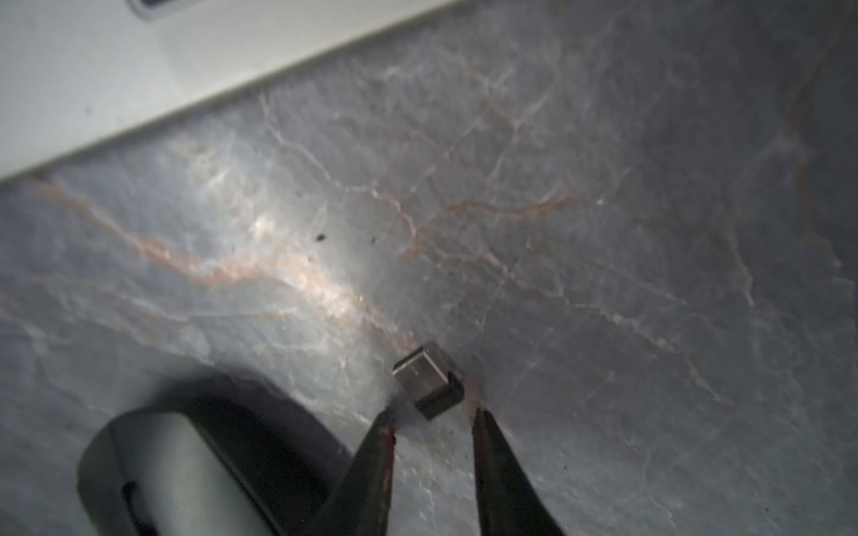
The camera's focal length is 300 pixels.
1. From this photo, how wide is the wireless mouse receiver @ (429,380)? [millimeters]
17 millimeters
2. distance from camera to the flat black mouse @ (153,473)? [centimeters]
8.2 centimeters
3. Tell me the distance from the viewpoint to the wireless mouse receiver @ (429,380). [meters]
0.091 meters
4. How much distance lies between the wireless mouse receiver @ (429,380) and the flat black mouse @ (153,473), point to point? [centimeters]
7.9 centimeters
